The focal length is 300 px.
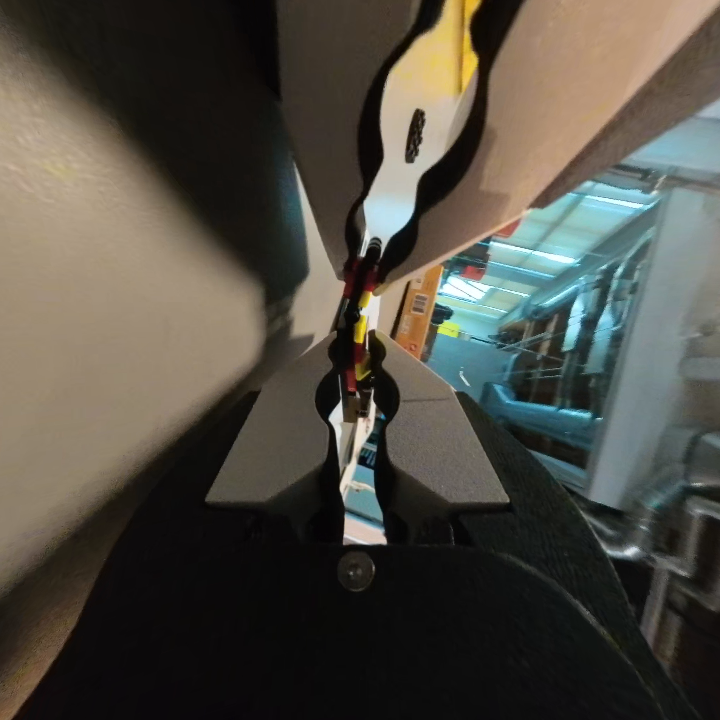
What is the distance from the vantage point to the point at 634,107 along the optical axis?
0.174 ft

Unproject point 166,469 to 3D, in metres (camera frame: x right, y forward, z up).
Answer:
(-0.050, 0.078, -0.028)

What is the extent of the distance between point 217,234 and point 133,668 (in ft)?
0.249

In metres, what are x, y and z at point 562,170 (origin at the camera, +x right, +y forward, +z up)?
(0.043, 0.064, 0.040)

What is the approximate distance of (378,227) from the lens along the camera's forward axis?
20.8cm

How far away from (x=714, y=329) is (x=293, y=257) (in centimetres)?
335.2

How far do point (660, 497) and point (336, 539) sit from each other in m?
3.124

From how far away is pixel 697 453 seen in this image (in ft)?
7.043

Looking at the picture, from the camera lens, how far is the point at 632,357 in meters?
2.547

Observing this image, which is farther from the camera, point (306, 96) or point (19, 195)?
point (306, 96)

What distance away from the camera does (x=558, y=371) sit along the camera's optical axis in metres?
4.585

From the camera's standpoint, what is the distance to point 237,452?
76mm

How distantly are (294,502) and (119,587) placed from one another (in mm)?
31

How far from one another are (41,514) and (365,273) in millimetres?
96

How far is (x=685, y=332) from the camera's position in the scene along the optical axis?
2431 millimetres

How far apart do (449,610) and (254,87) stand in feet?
0.351

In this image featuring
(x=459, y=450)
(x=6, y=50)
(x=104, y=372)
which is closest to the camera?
(x=6, y=50)

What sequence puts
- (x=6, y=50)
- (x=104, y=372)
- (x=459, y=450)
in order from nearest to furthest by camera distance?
(x=6, y=50)
(x=104, y=372)
(x=459, y=450)

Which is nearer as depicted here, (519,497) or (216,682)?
(216,682)

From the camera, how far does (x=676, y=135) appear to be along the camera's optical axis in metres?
2.519

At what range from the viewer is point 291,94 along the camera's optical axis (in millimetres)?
65

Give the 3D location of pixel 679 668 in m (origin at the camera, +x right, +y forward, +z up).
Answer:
(2.326, 2.229, -2.242)
